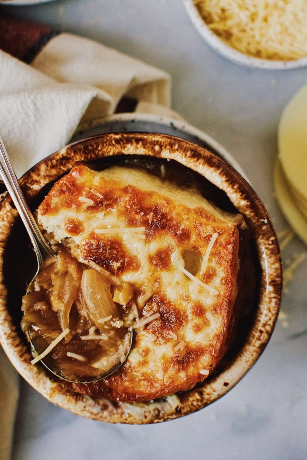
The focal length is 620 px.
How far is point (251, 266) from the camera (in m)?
0.30
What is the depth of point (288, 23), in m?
0.34
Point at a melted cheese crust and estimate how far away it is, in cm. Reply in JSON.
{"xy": [152, 270], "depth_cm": 26.7}
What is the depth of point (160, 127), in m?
0.32
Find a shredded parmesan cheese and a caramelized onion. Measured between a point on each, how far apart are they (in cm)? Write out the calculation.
Shredded parmesan cheese: at (119, 230), depth ≈ 26.6 cm
Caramelized onion: at (97, 296), depth ≈ 26.5 cm
Offset across the image ≈ 3.0 cm
Depth offset = 26.6 − 26.5 = 0.1 cm
Straight-line distance = √(offset across the image² + depth offset²) = √(3.0² + 0.1²) = 3.0 cm
